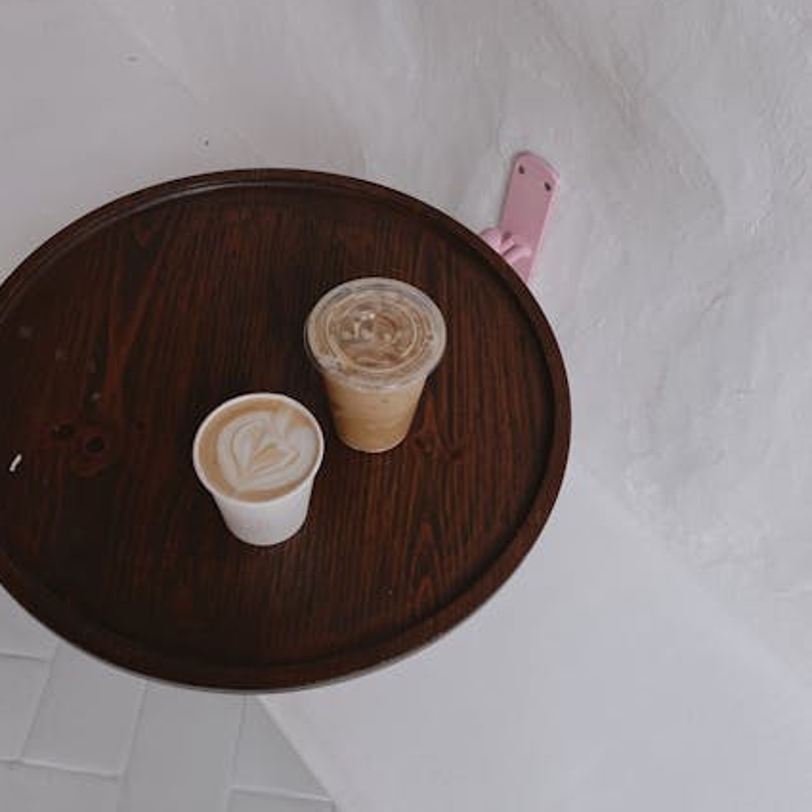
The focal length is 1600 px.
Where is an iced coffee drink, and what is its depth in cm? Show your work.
Location: (375, 358)
Edge pixels: (369, 451), (379, 279)
Apparent span = √((379 − 369)² + (451 − 279)²) = 172 px
Actual span ≈ 10.8 cm
Depth = focal length × actual span / apparent span = 1600 × 10.8 / 172 = 100.5 cm
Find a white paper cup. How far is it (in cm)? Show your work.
Location: (264, 507)
Edge pixels: (251, 394), (268, 543)
Apparent span = √((268 − 251)² + (543 − 394)²) = 150 px
Actual span ≈ 9.3 cm
Depth = focal length × actual span / apparent span = 1600 × 9.3 / 150 = 99.2 cm
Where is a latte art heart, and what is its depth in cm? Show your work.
Location: (264, 449)
Edge pixels: (218, 465), (314, 436)
Apparent span = √((314 − 218)² + (465 − 436)²) = 100 px
Actual span ≈ 6.2 cm
Depth = focal length × actual span / apparent span = 1600 × 6.2 / 100 = 99.2 cm
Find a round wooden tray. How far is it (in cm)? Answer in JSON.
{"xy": [199, 342], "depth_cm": 112.3}
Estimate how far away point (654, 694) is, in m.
1.198
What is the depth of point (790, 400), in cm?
109.0
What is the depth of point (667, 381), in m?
1.170
